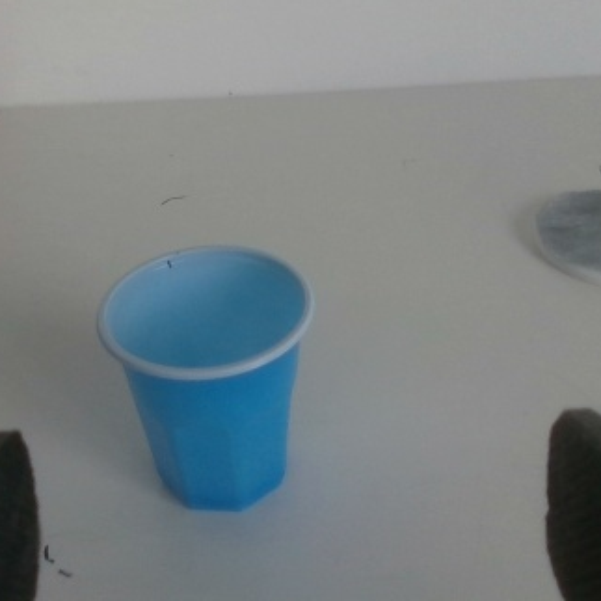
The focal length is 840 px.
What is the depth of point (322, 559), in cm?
29.2
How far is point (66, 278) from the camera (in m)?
0.449
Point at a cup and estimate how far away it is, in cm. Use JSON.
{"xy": [207, 313], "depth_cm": 33.2}
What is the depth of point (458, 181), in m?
0.511
